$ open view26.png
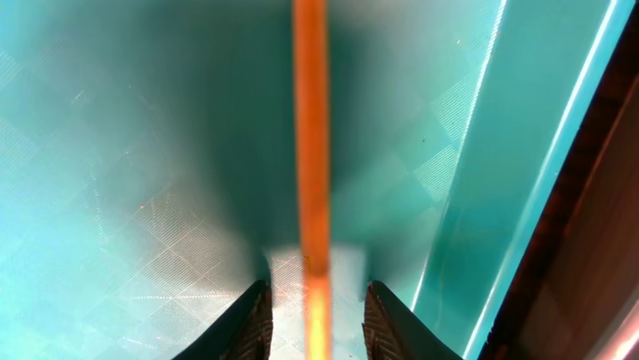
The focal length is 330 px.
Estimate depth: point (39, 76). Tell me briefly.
Point (39, 76) sits 6.8 centimeters from the camera.

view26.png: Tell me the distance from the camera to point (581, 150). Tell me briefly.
Along the camera's viewing axis, point (581, 150) is 7.5 centimeters out.

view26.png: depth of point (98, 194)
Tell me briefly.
The distance between the lens and point (98, 194) is 7.6 centimeters.

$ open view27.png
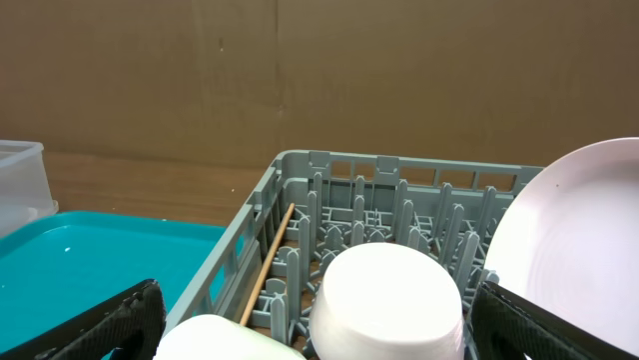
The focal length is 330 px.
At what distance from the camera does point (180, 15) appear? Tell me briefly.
Point (180, 15) is at a depth of 55.2 centimeters.

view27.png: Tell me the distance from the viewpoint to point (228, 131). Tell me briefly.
The camera's distance to point (228, 131) comes out to 63.1 centimeters.

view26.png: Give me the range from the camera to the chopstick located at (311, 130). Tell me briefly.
The chopstick located at (311, 130) sits 7.4 centimeters from the camera.

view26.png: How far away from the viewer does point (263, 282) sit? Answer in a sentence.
The estimated depth of point (263, 282) from the camera is 9.0 centimeters.

